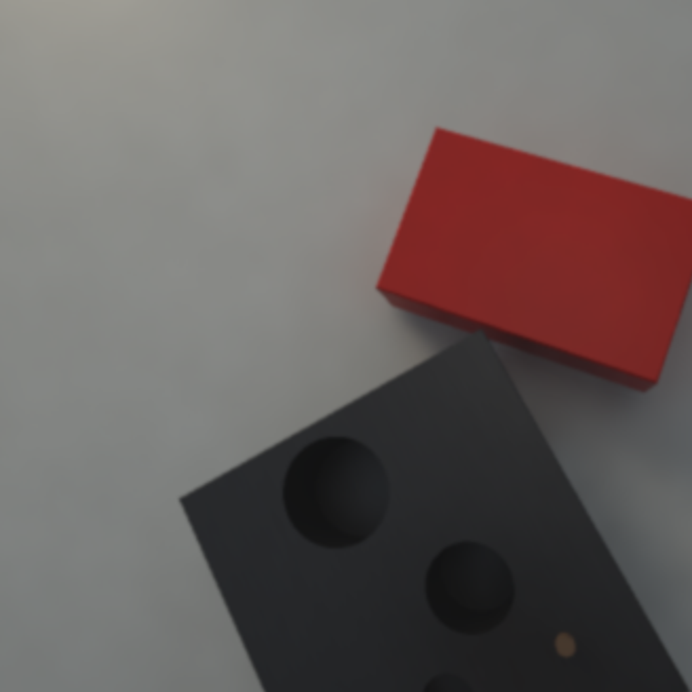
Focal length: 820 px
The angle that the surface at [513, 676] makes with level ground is 0 degrees.
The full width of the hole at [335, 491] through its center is 0.034 m.
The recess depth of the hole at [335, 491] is 0.040 m.
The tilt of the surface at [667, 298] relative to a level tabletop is 0 degrees.
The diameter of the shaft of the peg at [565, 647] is 0.005 m.
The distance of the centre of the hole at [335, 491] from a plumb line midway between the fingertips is 0.043 m.
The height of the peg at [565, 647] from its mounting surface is 0.006 m.
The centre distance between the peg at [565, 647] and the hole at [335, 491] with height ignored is 0.080 m.
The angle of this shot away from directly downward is 16 degrees.
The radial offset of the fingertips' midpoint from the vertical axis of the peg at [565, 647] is 0.045 m.
